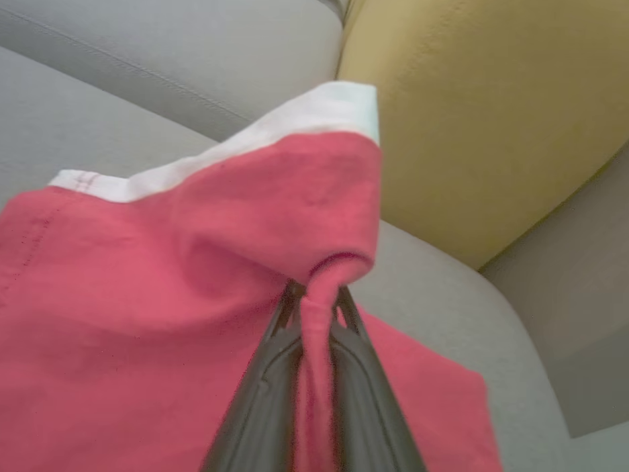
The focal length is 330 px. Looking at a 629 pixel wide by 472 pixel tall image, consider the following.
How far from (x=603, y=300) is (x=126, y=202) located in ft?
1.645

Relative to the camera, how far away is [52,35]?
0.436 metres

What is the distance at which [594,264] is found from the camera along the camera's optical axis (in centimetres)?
41.2

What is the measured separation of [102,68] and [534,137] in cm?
55.9

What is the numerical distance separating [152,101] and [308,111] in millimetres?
456

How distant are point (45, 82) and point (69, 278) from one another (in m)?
0.259

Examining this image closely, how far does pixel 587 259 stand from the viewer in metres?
0.424

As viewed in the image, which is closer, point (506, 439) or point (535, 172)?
point (506, 439)

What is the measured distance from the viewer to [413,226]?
0.498 metres

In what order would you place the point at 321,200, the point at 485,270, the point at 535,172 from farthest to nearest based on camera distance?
1. the point at 485,270
2. the point at 535,172
3. the point at 321,200

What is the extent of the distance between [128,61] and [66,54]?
0.081 m

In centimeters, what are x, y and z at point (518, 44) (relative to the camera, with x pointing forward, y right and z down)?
(34.5, 20.8, -19.5)

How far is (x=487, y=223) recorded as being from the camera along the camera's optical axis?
48.1cm

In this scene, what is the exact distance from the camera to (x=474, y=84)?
0.372 m

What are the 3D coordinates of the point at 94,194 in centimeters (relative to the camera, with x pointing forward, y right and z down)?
(14.8, -9.9, -1.9)

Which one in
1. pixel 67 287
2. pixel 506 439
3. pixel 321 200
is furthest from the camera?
pixel 506 439

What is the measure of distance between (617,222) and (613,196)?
1.54 inches

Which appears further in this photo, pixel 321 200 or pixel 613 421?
pixel 613 421

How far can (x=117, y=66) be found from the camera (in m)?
0.453

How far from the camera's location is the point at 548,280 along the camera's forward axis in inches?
18.11

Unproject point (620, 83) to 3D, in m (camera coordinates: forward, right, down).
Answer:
(0.354, 0.328, -0.164)

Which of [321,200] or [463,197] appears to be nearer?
[321,200]

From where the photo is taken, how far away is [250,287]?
0.346ft
